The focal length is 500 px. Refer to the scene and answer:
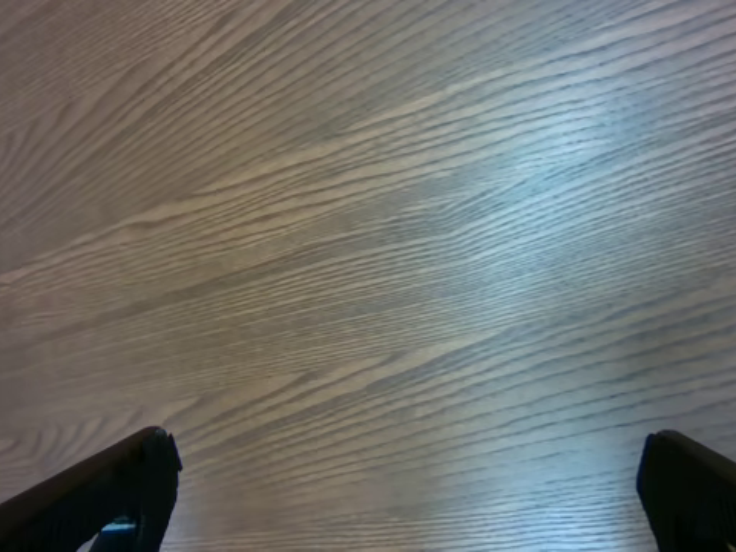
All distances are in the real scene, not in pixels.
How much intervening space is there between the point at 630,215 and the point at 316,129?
0.726 ft

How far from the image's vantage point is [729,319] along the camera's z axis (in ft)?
0.87

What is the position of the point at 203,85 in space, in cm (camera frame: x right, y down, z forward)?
(-12.9, -15.1, 40.4)

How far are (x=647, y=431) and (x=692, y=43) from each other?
0.746ft

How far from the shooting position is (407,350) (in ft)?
1.15

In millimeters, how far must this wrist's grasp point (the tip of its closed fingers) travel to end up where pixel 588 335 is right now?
242

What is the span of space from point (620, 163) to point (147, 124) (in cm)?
37.0

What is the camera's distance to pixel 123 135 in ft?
1.45

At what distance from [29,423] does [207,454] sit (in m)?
0.22

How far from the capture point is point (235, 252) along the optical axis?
40.4cm

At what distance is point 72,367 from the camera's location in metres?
0.49

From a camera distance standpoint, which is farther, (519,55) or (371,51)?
(371,51)

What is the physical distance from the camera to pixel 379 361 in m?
0.36

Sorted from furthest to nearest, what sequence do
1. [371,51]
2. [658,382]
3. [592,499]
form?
[371,51] > [592,499] > [658,382]

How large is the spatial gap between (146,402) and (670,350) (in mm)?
421

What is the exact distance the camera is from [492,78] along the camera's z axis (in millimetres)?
310

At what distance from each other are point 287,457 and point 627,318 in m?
0.27

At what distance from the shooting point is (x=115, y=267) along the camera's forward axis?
1.508 ft

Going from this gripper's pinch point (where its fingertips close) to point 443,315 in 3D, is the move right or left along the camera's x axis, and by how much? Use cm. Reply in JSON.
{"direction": "right", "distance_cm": 4.5}

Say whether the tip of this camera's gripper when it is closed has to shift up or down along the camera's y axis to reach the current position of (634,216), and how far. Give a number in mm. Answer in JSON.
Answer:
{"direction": "up", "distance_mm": 69}

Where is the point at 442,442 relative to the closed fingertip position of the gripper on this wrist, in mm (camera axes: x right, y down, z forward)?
(45, 82, 250)

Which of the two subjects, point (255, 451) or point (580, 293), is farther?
point (255, 451)

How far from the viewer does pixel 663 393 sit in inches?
11.15

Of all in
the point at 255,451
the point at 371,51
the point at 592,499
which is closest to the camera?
the point at 592,499

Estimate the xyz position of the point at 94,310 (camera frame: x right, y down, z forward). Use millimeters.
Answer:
(-249, 32, 475)

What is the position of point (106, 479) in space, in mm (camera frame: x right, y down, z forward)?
(-39, 30, 77)
